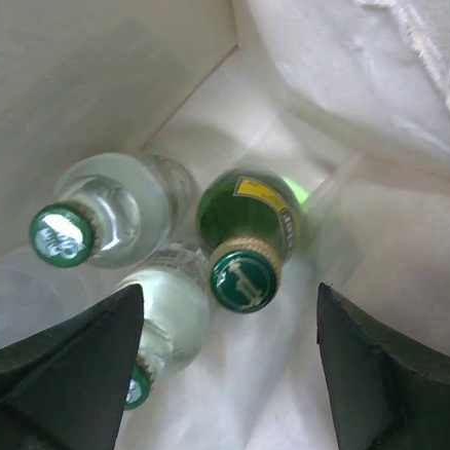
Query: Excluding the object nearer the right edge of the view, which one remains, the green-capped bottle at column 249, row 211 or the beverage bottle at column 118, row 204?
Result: the beverage bottle
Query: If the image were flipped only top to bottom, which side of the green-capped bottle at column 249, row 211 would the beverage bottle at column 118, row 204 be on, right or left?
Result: left
